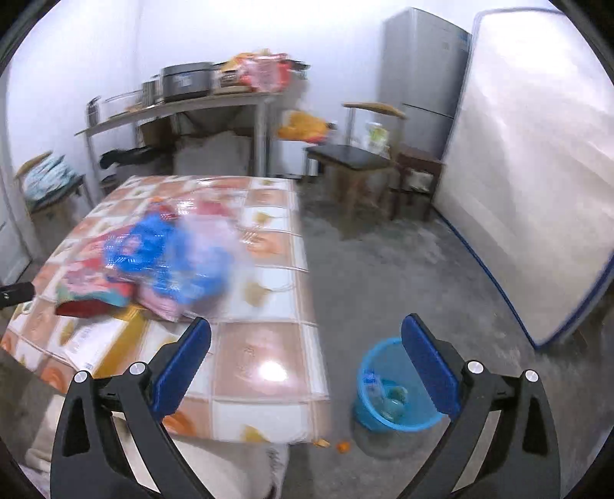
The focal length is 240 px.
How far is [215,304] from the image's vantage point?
0.939 ft

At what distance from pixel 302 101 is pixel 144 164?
1.531 metres

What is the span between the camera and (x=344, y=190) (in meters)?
1.569

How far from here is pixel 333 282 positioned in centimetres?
101.1

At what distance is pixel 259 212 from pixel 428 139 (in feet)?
5.772

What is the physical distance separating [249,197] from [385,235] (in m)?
0.994

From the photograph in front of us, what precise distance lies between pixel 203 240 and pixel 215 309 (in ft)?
0.310

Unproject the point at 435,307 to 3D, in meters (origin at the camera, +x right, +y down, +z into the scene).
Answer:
(0.580, 0.238, 0.908)

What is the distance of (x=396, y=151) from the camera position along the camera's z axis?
113.5cm

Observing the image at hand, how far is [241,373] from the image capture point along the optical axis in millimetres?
218

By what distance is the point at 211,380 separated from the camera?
20.6 cm

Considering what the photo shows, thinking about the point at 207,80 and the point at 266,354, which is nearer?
the point at 266,354

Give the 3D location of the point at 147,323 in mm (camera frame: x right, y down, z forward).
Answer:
(-204, 91, 248)

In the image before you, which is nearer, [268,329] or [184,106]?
[268,329]

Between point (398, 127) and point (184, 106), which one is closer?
point (184, 106)

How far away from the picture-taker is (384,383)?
1.912 feet

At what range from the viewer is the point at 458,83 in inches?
47.71
